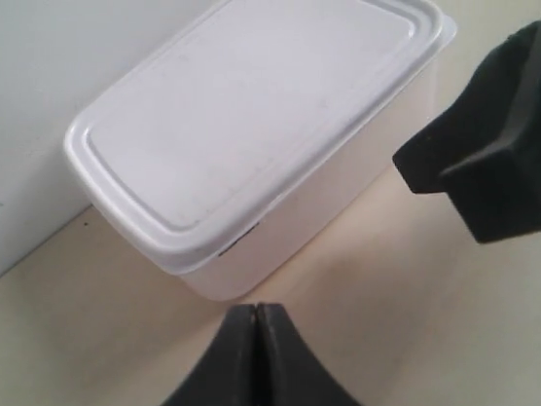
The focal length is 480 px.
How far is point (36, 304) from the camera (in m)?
0.281
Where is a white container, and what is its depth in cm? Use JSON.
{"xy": [219, 156], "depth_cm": 21.8}
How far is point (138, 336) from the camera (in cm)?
25.1
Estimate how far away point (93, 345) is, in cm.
25.6
